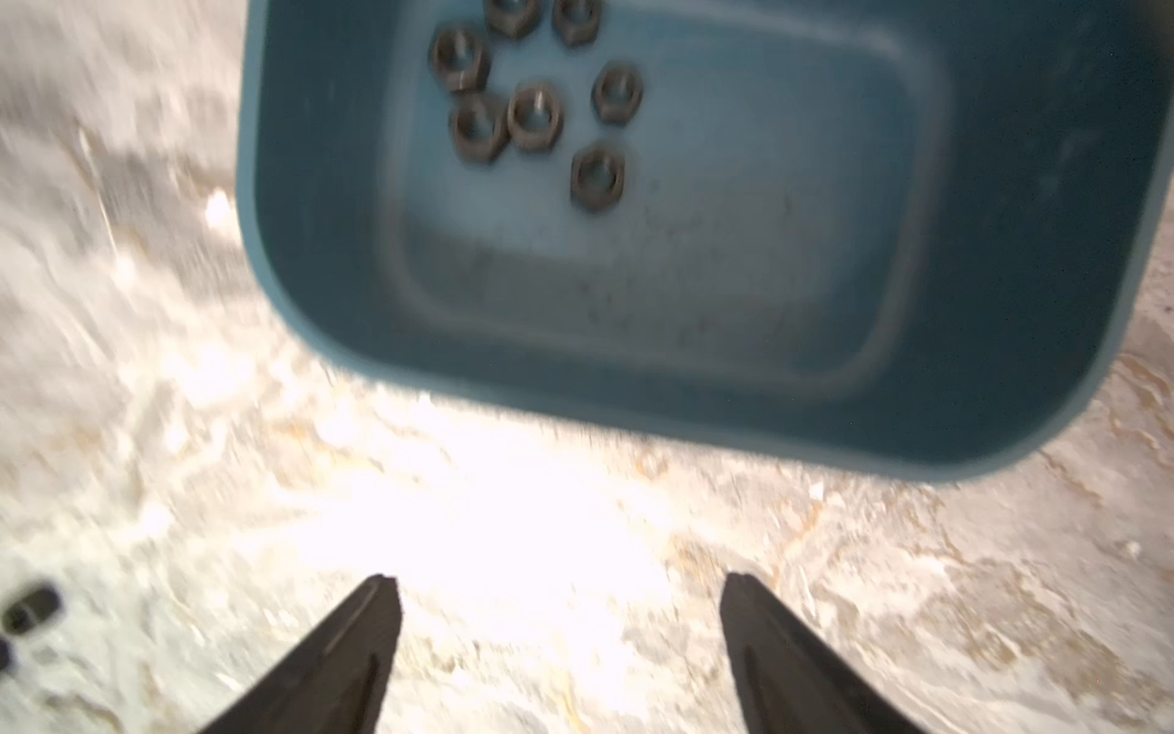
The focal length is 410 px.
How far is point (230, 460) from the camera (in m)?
0.19
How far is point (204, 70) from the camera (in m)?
0.18
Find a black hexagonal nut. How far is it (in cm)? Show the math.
Position in the image: (572, 24)
Endpoints: (552, 23), (600, 23)
Apparent span = 600 − 552 = 48 px
Real span ≈ 1.9 cm
Depth = focal length × real span / apparent span = 410 × 1.9 / 48 = 16.2 cm
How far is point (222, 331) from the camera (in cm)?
18.4
